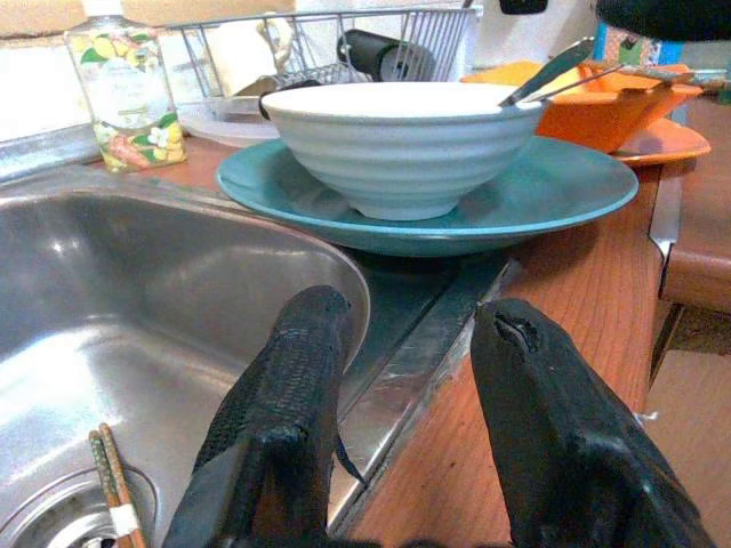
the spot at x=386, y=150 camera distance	211 millimetres.
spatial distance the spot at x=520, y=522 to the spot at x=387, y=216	199 millimetres.
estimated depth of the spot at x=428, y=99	329 millimetres.
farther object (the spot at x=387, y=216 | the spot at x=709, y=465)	The spot at x=709, y=465.
